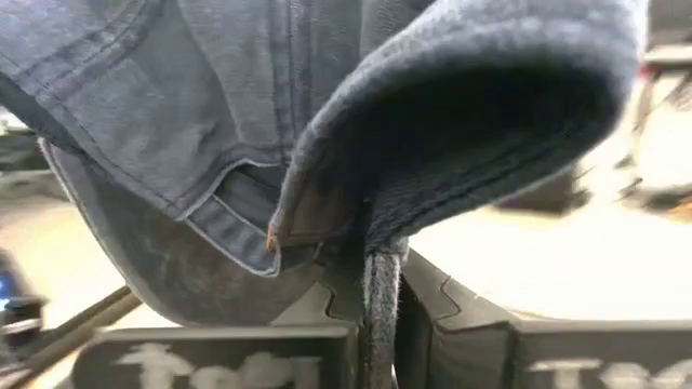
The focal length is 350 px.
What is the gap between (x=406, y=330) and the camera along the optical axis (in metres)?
0.079

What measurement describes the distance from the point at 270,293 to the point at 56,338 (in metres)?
0.687

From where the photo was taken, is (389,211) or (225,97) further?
(225,97)

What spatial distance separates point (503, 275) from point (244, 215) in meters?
0.646

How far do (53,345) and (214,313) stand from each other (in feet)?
2.135

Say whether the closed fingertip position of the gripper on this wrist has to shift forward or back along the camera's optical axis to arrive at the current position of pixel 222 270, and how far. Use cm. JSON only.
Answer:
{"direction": "forward", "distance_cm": 4.1}

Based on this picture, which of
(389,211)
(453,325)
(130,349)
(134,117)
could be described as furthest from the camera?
(134,117)

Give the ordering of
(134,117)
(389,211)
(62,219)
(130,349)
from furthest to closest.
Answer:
(62,219) > (134,117) > (389,211) > (130,349)

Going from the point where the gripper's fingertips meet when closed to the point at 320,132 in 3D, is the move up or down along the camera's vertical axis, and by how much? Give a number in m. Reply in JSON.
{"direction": "up", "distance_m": 0.032}

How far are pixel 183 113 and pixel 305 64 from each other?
5.1 centimetres

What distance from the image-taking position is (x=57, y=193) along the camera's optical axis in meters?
3.842

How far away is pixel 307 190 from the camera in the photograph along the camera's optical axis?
0.093 metres

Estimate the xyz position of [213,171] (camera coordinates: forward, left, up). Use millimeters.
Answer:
(140, 52, 9)

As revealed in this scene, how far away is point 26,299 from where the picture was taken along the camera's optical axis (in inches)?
16.95

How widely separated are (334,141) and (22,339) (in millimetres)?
569

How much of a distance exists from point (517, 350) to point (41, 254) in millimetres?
3485

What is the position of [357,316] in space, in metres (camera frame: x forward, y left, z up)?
(0.062, -0.002, -0.021)

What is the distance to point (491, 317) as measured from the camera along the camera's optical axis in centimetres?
6.1

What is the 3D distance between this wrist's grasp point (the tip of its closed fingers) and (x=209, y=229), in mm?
70

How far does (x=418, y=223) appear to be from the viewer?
0.075m

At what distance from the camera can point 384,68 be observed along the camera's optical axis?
6.4cm

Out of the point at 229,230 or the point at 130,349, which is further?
the point at 229,230

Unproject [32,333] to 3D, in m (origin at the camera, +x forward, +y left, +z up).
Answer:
(0.445, 0.396, -0.178)

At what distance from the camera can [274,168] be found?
144 mm

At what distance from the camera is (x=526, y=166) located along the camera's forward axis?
0.225 ft

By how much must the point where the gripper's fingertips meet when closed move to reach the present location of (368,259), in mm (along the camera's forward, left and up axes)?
(-31, 5, 4)

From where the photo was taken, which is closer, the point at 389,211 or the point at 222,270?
the point at 389,211
